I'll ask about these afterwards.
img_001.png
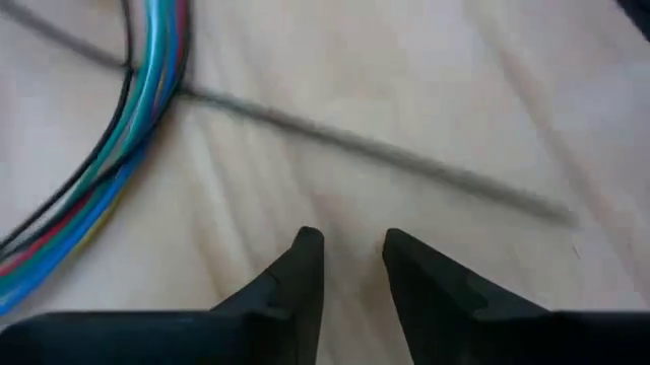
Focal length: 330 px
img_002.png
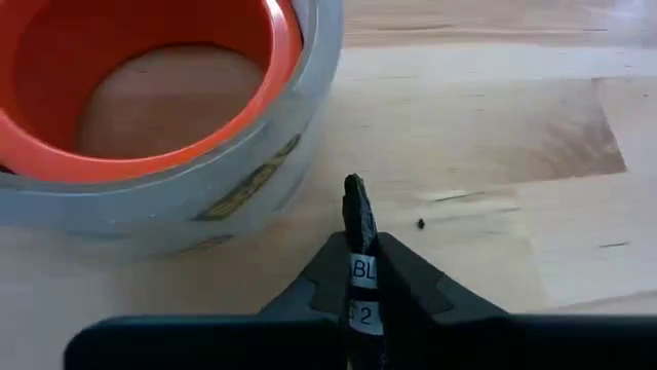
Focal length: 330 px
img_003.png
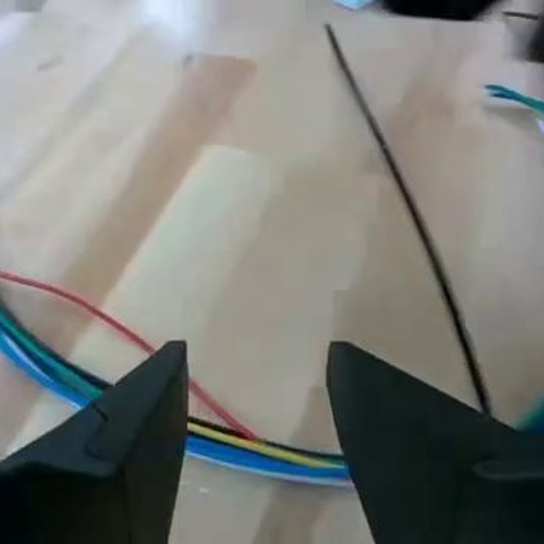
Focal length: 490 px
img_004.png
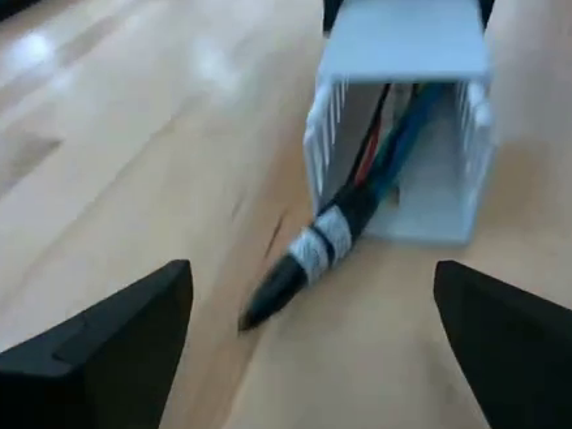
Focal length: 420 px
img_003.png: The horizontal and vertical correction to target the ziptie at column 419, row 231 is 78 millimetres right and 1 millimetre up.
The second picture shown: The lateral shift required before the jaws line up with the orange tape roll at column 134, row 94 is 78 millimetres left.
